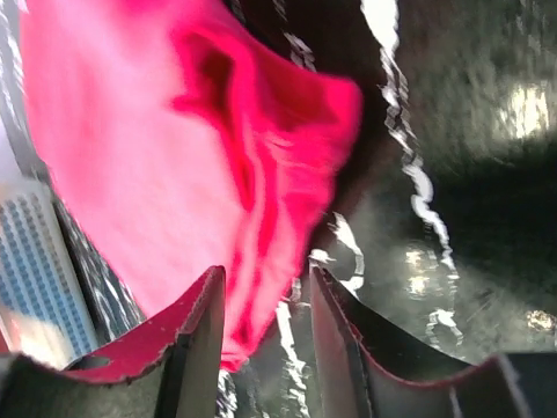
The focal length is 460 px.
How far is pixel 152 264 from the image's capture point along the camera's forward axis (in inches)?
9.63

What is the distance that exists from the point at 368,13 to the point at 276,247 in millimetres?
87

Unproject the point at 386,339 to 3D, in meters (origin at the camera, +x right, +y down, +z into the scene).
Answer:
(0.021, 0.025, 0.087)

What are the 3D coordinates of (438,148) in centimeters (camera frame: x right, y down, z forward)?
(4.5, -1.7, 12.7)

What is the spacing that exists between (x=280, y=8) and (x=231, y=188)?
0.064 m

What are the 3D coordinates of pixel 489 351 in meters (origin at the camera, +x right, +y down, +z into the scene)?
(0.063, 0.043, 0.135)

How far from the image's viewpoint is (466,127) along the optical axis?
0.119m

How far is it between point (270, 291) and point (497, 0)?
132 mm

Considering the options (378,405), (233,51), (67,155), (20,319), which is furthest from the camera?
(20,319)

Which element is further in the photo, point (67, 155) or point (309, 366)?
point (67, 155)

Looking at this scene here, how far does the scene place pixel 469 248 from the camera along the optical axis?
13.0 cm

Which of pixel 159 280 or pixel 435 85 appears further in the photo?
pixel 159 280

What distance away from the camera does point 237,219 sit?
0.170 meters

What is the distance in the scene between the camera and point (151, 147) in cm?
19.3

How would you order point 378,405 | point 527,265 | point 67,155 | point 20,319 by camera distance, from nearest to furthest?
point 378,405
point 527,265
point 67,155
point 20,319

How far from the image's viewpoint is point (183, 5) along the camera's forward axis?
14.6cm

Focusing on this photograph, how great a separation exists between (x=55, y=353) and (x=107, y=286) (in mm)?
157

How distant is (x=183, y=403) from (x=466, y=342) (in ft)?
0.322

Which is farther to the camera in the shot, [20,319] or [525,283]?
[20,319]

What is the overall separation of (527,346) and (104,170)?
21.2cm

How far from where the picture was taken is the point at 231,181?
0.160 meters

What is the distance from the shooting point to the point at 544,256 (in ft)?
0.372

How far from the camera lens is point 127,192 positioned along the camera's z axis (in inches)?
9.19
